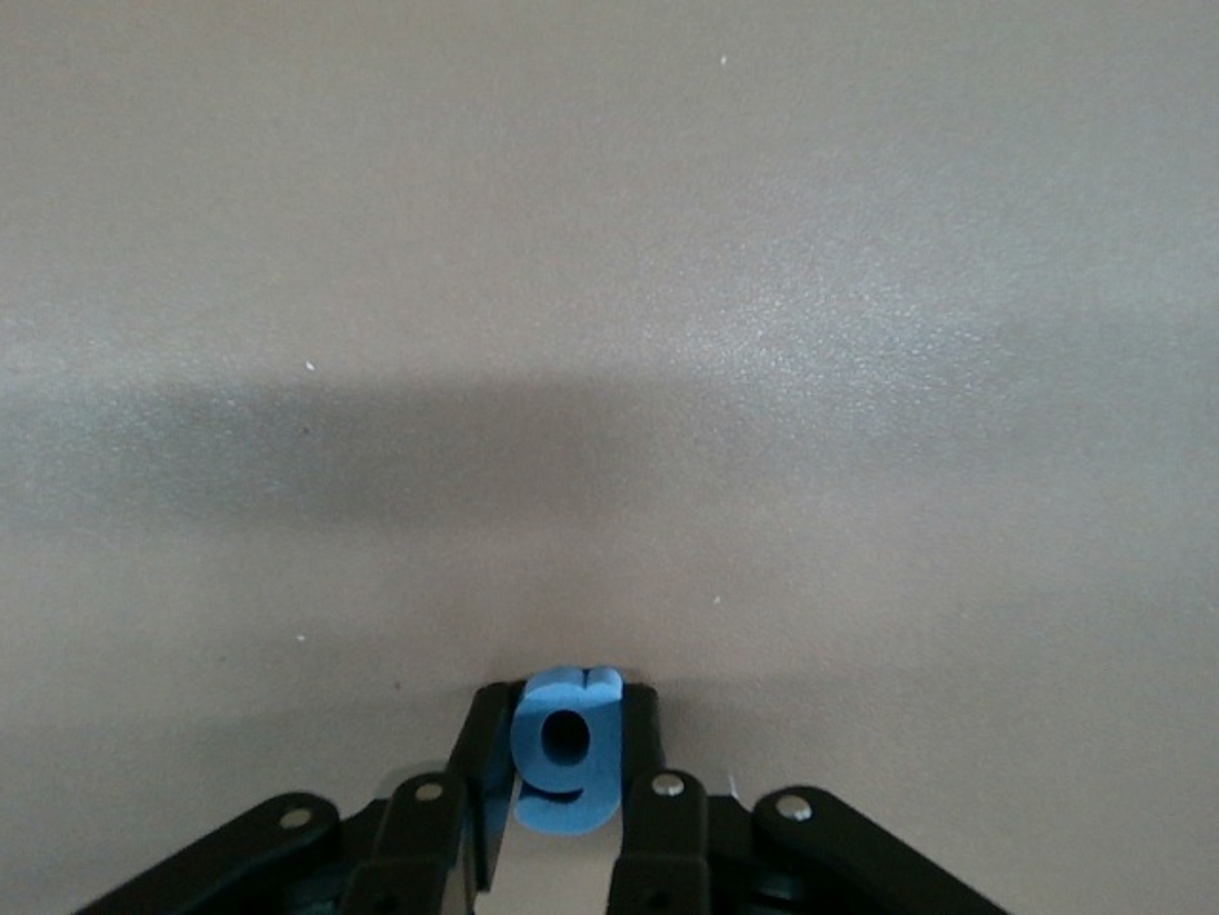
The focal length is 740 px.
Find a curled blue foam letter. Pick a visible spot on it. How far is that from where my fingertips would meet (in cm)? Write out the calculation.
Where the fingertips would meet: pixel (565, 729), depth: about 16.4 cm
Curled blue foam letter: pixel (568, 710), depth: about 14.7 cm
Ahead = object depth - fingertip depth = 14.7 - 16.4 = -1.7 cm
Right of the fingertips: about 0.2 cm
Down from the fingertips: about -1.0 cm
Total distance = sqrt(ahead^2 + right^2 + down^2) = sqrt((-1.7)^2 + 0.2^2 + (-1.0)^2) = 2.0 cm
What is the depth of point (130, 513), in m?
0.152
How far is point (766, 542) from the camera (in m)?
0.155
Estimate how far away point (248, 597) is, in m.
0.154
